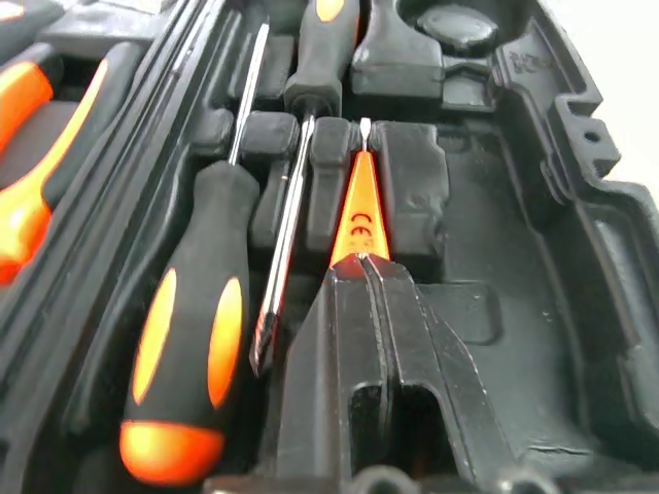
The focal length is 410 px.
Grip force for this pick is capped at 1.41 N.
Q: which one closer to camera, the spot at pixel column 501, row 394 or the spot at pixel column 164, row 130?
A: That's the spot at pixel column 501, row 394.
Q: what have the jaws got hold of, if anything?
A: a small orange tool with a CE mark
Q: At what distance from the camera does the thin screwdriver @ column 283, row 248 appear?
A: Somewhere near 11.0 cm.
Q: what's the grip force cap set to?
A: The grip force is capped at 1.41 N.
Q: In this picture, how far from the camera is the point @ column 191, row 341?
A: The camera is 8.7 cm from the point @ column 191, row 341.
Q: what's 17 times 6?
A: 102
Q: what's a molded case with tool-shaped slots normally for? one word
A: storage
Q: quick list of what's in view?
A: screwdrivers, black molded tool case, orange-and-black tool handles, gripper jaws
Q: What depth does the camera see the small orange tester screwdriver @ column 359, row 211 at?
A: The small orange tester screwdriver @ column 359, row 211 sits about 11.3 cm away.
